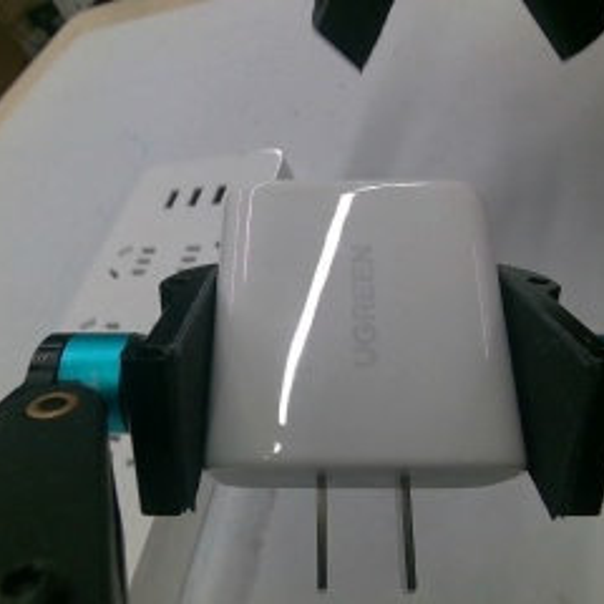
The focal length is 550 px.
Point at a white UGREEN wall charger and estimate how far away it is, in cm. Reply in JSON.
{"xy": [366, 391], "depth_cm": 7.7}
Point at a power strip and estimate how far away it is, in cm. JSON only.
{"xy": [162, 242], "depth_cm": 25.9}
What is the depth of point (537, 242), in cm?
22.6
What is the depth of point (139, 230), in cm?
27.1
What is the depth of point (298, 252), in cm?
8.6
